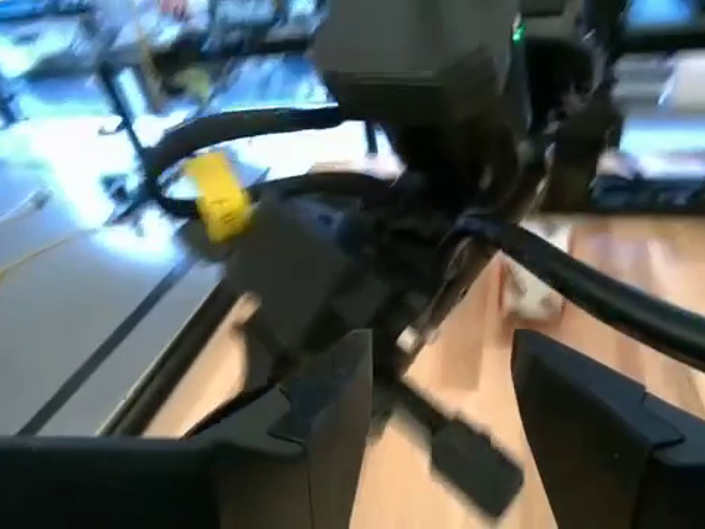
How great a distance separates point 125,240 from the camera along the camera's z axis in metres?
2.54

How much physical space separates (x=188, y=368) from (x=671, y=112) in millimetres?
3081

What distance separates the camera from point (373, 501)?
329mm

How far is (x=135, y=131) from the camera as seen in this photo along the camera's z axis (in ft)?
9.22

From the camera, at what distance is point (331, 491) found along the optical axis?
0.218 ft

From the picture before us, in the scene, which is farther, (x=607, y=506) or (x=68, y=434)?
(x=68, y=434)

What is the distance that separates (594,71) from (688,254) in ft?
1.21

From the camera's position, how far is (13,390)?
1747mm

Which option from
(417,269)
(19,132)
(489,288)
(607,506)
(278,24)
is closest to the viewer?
(607,506)

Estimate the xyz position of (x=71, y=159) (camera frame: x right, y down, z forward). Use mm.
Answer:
(-2038, -765, 3608)

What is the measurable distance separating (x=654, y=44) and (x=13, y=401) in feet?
6.84

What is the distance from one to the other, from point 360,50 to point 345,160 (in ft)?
2.15

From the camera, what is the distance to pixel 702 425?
0.188 feet

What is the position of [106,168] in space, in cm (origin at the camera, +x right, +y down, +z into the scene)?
(-166.5, -65.5, 335.8)

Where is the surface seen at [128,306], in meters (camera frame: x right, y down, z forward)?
(-0.930, 0.175, 2.052)

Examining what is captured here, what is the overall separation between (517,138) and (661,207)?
0.46 metres

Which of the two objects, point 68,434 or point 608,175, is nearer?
point 608,175

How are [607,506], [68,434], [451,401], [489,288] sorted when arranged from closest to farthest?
[607,506] → [451,401] → [489,288] → [68,434]

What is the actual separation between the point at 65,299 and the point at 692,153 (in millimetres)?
2345

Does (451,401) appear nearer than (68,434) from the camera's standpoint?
Yes

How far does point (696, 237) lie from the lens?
1.597 feet

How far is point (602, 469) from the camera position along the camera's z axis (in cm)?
6.1

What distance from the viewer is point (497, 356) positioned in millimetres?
412
